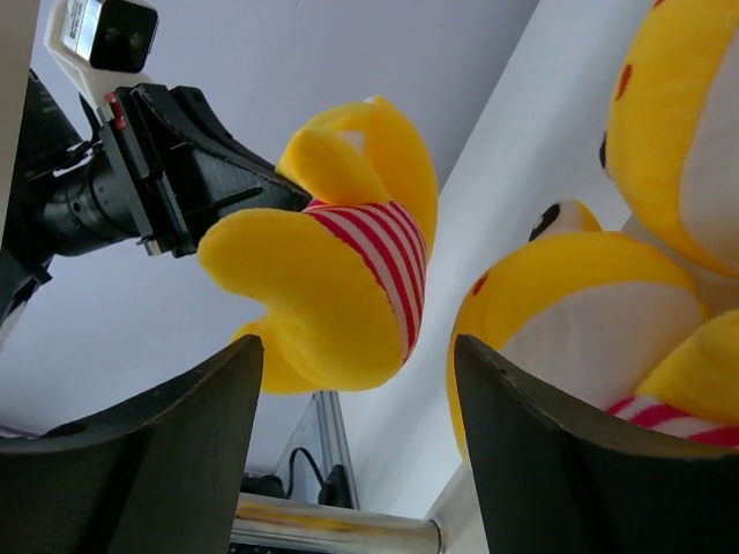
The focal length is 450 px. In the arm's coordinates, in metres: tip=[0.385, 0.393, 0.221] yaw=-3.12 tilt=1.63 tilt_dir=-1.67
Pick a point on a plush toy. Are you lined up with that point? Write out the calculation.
Plush toy: pixel (335, 270)
Going straight down, the gripper lands at: (724, 471)
Gap right in the image ≈ 0.006 m (measured in the arm's xy plane; from this camera angle, the point appears left of the landing spot)
Gap up in the image ≈ 0.023 m
Image right, in the arm's axes = (cos(yaw), sin(yaw)) = (cos(-3.12), sin(-3.12)) = (-1.000, -0.022)
Image up, in the arm's axes = (-sin(yaw), cos(yaw)) = (0.022, -1.000)
Move = gap right × image right + gap up × image up = 0.006 × (-1.000, -0.022) + 0.023 × (0.022, -1.000) = (-0.005, -0.023) m
Target = tip + move = (0.385, 0.393) + (-0.005, -0.023) = (0.380, 0.370) m
Distance to move = √((-0.005)² + (-0.023)²) = 0.024 m
Lined up (within 0.02 m)? 0.024 ≥ 0.02, so no
